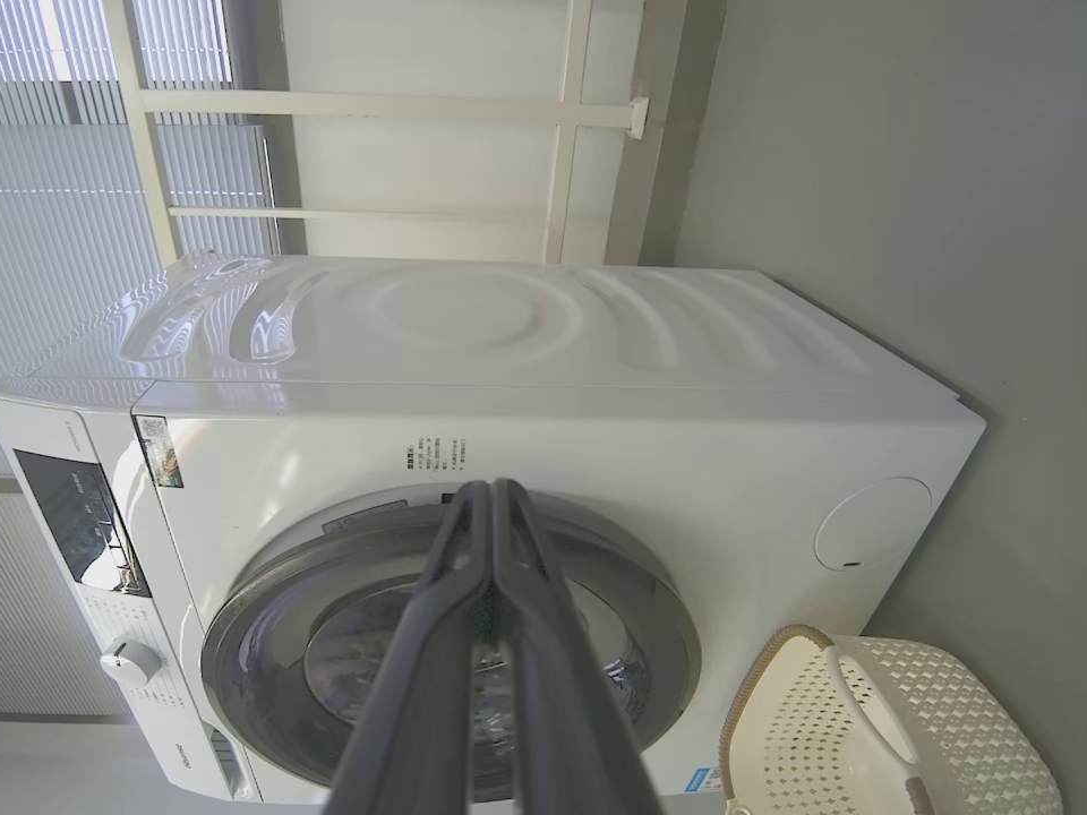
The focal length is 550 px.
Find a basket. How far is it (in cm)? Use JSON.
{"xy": [839, 762], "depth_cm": 56.9}
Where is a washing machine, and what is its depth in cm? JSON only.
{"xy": [250, 428], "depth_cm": 39.6}
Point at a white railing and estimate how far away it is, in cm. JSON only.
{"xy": [562, 111], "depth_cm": 97.1}
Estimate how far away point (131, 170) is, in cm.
105.7
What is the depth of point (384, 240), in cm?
111.8
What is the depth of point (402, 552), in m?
0.406
